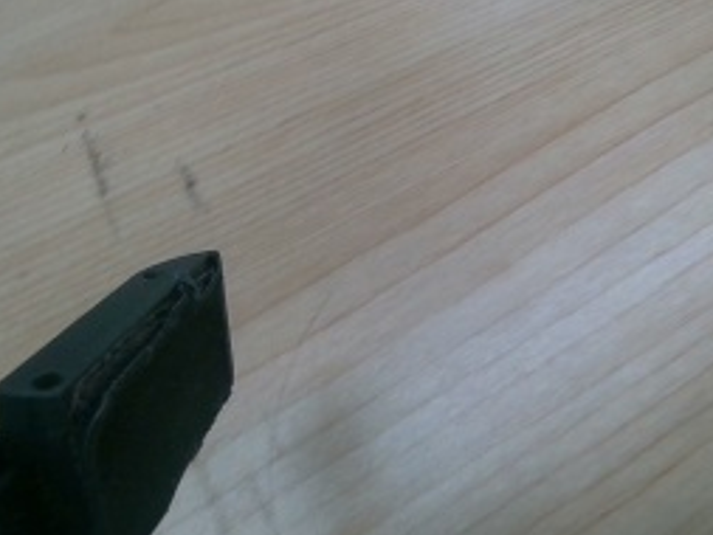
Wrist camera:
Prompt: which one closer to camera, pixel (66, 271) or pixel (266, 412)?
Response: Should be pixel (266, 412).

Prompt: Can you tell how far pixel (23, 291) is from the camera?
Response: I'd say 16.0 centimetres.

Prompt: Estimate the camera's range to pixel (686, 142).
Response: I'd estimate 14.2 centimetres.

